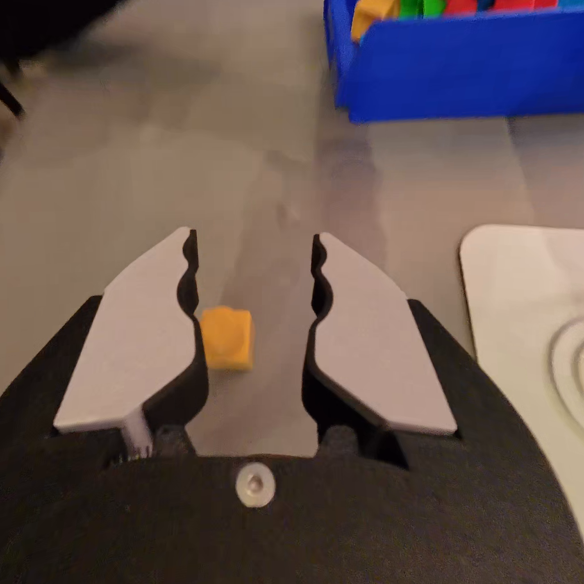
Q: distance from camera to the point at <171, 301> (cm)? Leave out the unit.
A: 8.8
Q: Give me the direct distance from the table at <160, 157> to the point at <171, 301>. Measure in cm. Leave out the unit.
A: 26.4
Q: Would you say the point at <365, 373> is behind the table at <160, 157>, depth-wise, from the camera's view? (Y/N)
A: N.
